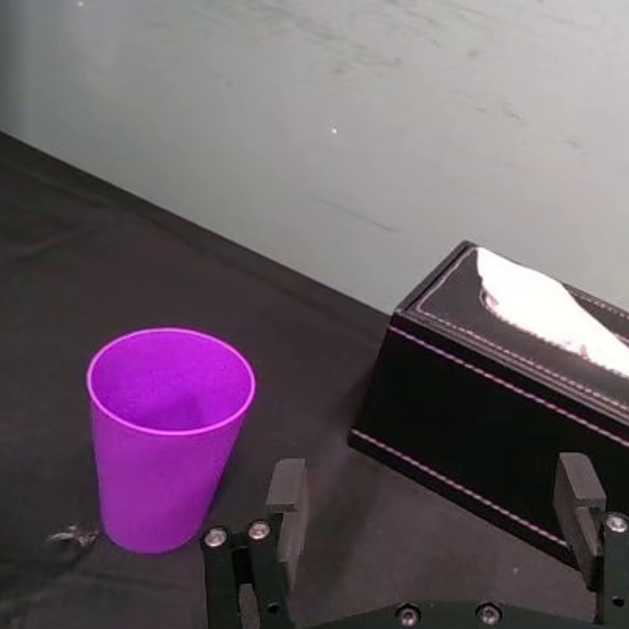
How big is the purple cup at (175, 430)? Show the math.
True size ≈ 9.3 cm
Endpoints: (166, 329), (185, 541)
Size in the image = √((185 − 166)² + (541 − 329)²) = 213 px
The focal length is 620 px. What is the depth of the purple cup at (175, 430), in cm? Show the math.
Depth = focal length × true size / size in the image = 620 × 9.3 / 213 = 27.1 cm
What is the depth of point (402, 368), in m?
0.321
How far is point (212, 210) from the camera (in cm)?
84.0
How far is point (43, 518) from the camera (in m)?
0.264
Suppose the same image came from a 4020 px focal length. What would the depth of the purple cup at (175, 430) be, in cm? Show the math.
Depth = focal length × true size / size in the image = 4020 × 9.3 / 213 = 175.5 cm
